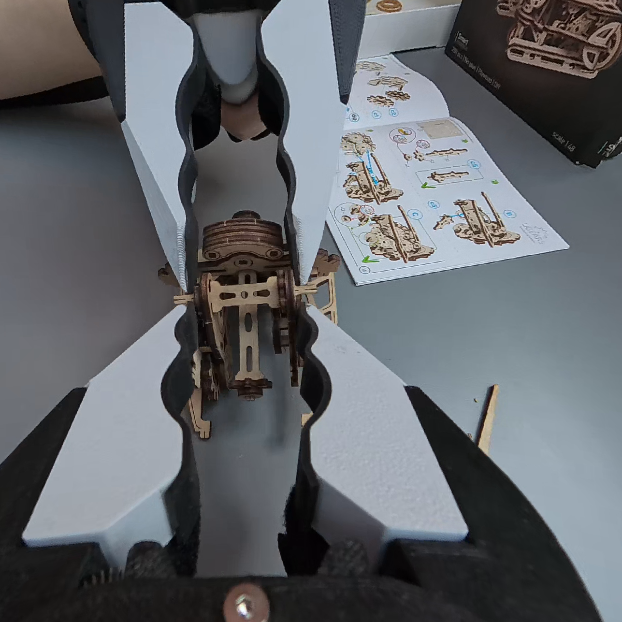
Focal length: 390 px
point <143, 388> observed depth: 8.6 centimetres
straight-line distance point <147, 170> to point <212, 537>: 14.3 centimetres
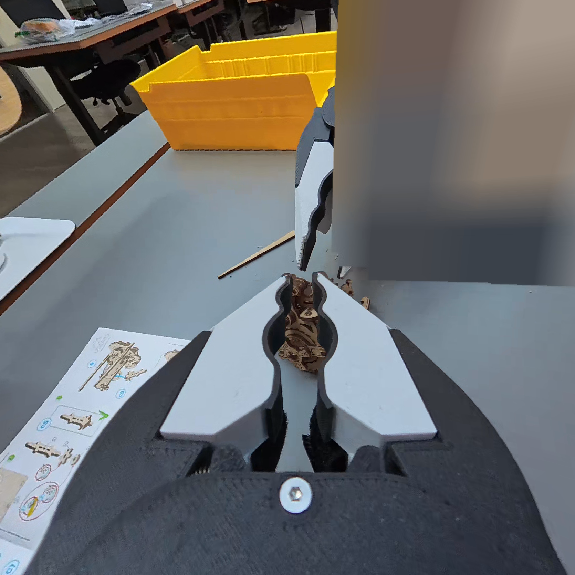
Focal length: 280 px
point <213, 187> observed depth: 42.7 centimetres
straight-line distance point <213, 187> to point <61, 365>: 29.0 centimetres
